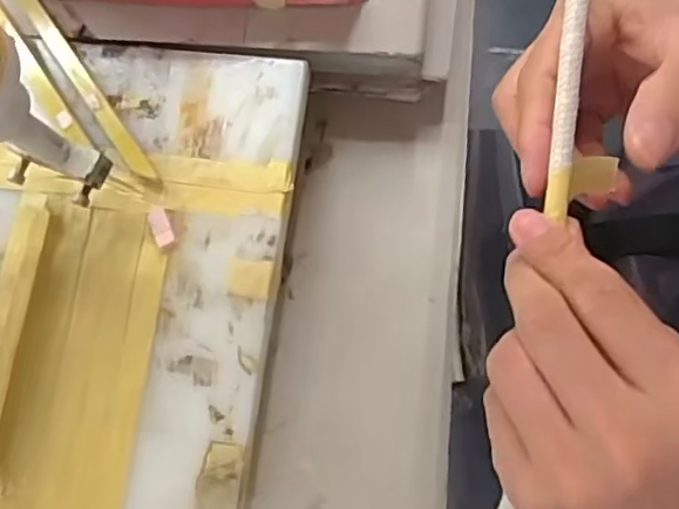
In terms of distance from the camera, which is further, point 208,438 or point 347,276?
point 347,276

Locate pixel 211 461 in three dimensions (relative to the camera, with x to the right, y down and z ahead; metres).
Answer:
(-0.063, 0.101, 0.373)

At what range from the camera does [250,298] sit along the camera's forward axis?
384mm

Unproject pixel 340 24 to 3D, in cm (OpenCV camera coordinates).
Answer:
(0.1, -13.5, 40.6)

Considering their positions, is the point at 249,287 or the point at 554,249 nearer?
the point at 554,249

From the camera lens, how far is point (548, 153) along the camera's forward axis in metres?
0.276

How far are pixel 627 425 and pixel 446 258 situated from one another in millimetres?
223

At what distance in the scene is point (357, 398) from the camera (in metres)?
0.432

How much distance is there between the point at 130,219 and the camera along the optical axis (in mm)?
396

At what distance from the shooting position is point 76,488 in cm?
37.5

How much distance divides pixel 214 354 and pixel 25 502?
11.4cm

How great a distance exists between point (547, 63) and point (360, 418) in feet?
0.781

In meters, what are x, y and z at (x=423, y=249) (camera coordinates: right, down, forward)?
(0.053, -0.005, 0.445)

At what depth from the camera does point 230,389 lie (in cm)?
37.8

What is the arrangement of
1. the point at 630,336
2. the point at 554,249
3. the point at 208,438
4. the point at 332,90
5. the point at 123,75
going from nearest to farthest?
the point at 630,336 < the point at 554,249 < the point at 208,438 < the point at 123,75 < the point at 332,90

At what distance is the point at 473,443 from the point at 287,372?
0.196 meters

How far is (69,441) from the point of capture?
1.241 ft

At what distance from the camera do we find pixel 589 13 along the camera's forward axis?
0.890 ft

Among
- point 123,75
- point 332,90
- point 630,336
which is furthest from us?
point 332,90

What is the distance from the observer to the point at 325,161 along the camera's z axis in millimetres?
462
